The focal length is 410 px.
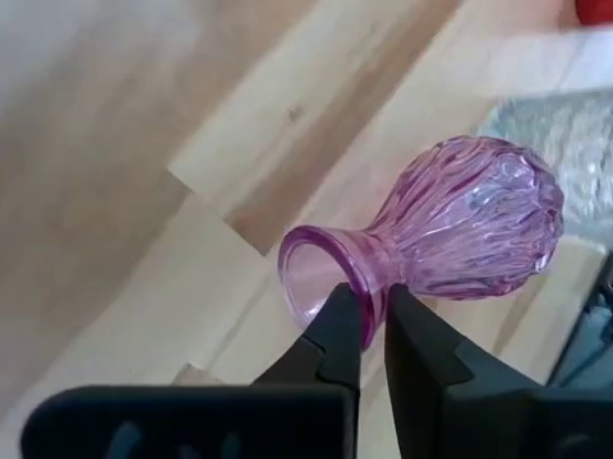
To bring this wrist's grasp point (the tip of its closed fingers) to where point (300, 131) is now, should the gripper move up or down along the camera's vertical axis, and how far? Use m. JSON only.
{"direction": "up", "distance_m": 0.050}

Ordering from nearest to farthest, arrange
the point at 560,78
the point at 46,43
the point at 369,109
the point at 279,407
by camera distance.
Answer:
the point at 279,407 < the point at 46,43 < the point at 369,109 < the point at 560,78

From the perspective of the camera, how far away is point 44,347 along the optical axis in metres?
0.102

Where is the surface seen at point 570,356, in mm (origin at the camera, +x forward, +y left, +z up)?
(342, -231, -111)

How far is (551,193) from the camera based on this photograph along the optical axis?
0.430 ft

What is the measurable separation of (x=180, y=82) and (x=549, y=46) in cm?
19.6

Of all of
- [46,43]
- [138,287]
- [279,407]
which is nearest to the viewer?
[279,407]

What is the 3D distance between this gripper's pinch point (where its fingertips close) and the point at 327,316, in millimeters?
28

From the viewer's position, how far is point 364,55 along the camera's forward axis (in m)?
0.137

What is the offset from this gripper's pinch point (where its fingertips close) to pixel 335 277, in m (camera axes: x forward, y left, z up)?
(0.008, 0.010, 0.006)

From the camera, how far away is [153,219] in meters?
0.110

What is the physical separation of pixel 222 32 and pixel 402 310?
83 mm

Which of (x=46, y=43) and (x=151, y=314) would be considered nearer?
(x=46, y=43)

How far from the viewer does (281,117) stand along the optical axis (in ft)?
0.408

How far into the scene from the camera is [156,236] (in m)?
0.111

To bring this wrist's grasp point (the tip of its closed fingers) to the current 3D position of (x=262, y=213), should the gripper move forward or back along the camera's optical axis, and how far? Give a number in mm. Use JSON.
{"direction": "forward", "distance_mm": 20}

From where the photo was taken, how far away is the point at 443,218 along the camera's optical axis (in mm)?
124

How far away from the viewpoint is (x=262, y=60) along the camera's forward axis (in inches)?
4.60

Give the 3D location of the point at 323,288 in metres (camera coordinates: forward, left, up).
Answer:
(0.120, -0.005, -0.017)

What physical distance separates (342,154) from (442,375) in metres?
0.094

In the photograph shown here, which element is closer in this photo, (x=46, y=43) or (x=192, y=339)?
(x=46, y=43)

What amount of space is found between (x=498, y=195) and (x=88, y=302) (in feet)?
0.392

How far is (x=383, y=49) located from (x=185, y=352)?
118mm

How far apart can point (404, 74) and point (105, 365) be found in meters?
0.134

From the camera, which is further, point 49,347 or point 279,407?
point 49,347

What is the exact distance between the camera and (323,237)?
112 mm

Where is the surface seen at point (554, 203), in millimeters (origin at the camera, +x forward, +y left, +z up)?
(132, -83, 9)
